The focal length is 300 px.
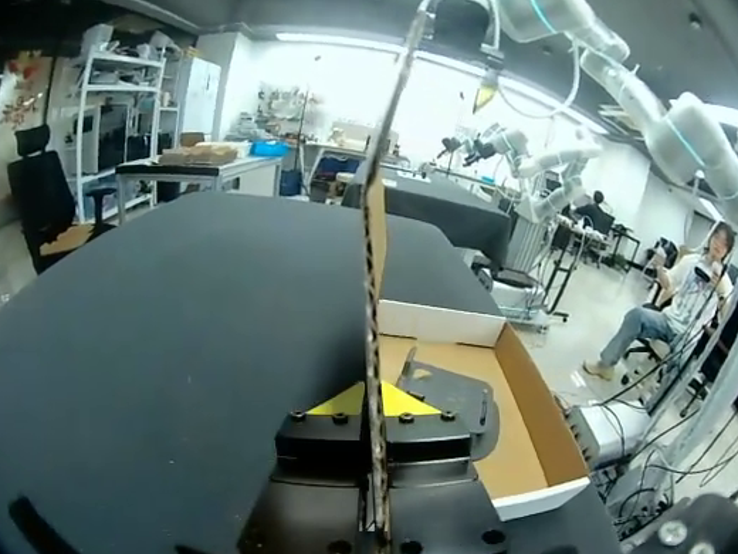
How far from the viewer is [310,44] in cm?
350.2

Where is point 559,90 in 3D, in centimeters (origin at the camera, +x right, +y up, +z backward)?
(273.9, 271.2, -302.7)

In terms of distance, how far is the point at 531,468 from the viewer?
0.566 feet

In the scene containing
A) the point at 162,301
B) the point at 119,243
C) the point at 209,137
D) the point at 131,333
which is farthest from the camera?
the point at 209,137

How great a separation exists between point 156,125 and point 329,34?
2658mm

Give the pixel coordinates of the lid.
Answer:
(373, 256)

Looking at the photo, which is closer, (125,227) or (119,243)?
(119,243)

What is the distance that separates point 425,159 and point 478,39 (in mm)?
4278

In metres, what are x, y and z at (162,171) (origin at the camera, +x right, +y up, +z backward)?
(-1.029, 0.529, -1.161)

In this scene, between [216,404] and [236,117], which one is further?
[236,117]

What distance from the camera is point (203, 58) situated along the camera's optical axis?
3003 mm

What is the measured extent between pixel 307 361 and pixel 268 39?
5182mm

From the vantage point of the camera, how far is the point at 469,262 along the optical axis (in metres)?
1.399

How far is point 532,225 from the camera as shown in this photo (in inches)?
68.03

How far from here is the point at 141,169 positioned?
115.0cm

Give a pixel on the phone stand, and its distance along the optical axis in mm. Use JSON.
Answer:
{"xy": [452, 399], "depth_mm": 216}

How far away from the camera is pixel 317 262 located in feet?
1.444

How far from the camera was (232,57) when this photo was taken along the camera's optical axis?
3.084 meters

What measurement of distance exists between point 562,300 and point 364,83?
3.908 m
